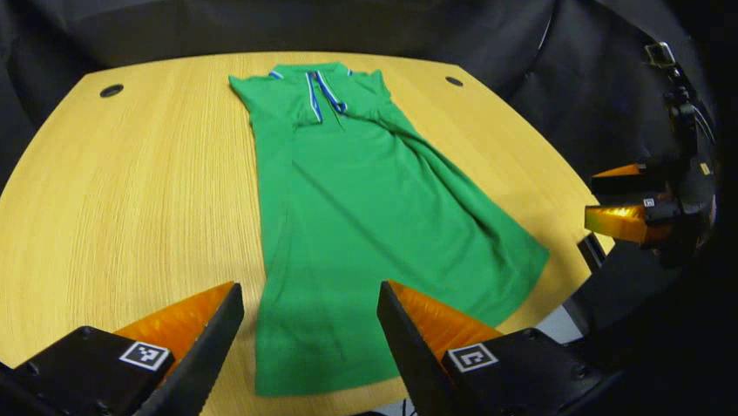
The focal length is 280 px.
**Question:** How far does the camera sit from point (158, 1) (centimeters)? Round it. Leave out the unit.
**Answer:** 29

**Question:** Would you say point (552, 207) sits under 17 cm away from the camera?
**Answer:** No

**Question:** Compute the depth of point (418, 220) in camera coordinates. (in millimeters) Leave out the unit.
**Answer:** 302

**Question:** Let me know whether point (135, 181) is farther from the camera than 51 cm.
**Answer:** No

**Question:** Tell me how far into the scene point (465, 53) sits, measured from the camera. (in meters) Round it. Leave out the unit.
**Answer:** 0.68

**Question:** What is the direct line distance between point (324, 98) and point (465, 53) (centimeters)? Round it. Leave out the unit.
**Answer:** 56

